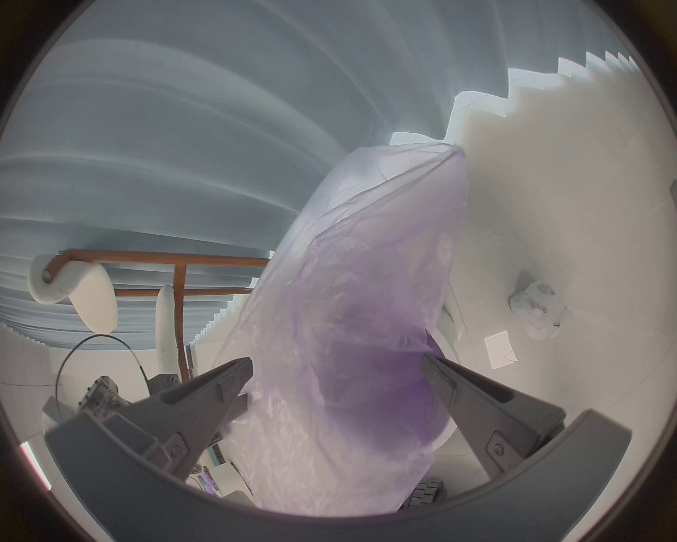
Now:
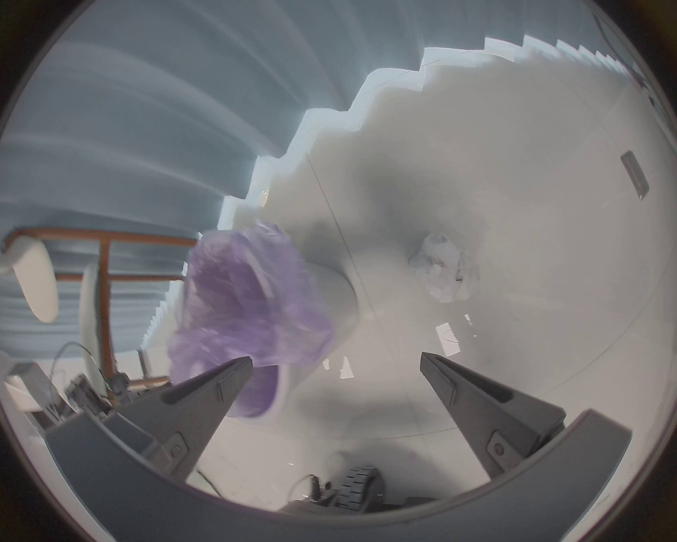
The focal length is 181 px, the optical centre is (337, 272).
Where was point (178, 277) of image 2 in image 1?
[245, 290]
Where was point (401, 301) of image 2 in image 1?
[498, 336]
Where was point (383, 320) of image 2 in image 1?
[479, 352]
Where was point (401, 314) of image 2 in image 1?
[496, 347]
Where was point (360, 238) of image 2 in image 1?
[463, 274]
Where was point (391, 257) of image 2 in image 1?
[492, 294]
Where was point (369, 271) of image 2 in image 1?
[471, 307]
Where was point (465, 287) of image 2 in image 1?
[557, 328]
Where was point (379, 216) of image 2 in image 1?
[482, 253]
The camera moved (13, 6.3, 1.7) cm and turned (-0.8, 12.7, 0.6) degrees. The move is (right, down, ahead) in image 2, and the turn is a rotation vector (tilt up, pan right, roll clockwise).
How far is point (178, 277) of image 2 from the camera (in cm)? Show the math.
Same point in image 1: (245, 290)
Lens distortion: too large to triangulate
Estimated depth: about 66.3 cm
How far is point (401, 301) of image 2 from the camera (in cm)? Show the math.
Same point in image 1: (498, 336)
Lens distortion: too large to triangulate
Estimated depth: about 31.1 cm
